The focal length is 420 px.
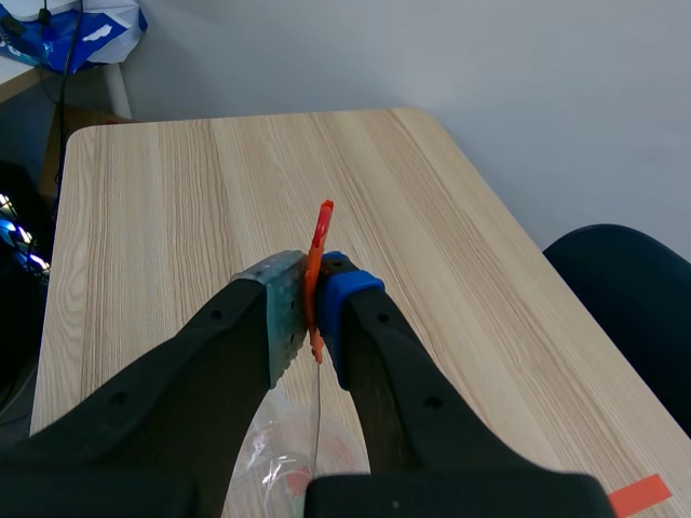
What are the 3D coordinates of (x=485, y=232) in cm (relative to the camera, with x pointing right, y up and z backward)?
(18.5, 3.3, -58.8)

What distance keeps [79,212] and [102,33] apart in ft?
1.297

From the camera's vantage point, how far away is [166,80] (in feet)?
2.959

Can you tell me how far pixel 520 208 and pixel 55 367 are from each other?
0.810 metres

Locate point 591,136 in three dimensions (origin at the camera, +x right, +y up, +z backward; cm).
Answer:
(41.6, 20.9, -72.9)

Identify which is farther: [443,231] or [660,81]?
[660,81]

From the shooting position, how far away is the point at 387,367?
74mm

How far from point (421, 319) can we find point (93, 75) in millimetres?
909

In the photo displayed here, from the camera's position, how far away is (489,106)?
75.1 centimetres

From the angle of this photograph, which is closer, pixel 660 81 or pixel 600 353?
pixel 600 353

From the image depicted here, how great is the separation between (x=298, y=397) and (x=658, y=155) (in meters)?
0.724

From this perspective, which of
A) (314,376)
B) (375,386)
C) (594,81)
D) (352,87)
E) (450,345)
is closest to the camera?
(375,386)

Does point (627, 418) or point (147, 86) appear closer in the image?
point (627, 418)

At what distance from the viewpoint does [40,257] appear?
111.8 centimetres

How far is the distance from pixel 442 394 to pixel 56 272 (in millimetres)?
524

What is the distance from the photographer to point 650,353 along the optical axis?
1.584ft

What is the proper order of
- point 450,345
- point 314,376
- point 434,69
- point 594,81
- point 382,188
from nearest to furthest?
1. point 314,376
2. point 450,345
3. point 382,188
4. point 594,81
5. point 434,69

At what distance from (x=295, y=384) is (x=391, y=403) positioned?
0.362 meters

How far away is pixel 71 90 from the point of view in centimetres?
95.4

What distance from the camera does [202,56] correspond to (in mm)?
839

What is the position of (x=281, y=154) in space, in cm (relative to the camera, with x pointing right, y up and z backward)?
(-10.9, 15.6, -64.9)

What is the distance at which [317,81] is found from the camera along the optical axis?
0.810m

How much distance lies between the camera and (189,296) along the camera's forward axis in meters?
0.464
